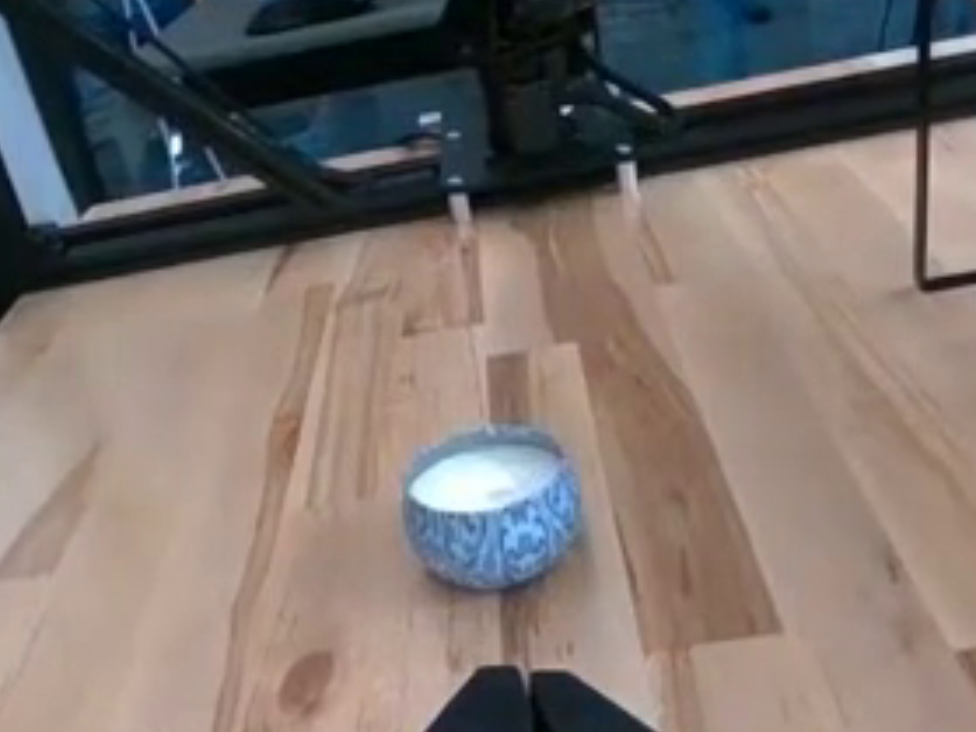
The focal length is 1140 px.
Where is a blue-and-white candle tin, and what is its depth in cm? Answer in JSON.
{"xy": [488, 513], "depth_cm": 38.1}
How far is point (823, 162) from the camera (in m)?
0.689
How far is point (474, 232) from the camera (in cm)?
70.3
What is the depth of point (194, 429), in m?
0.554
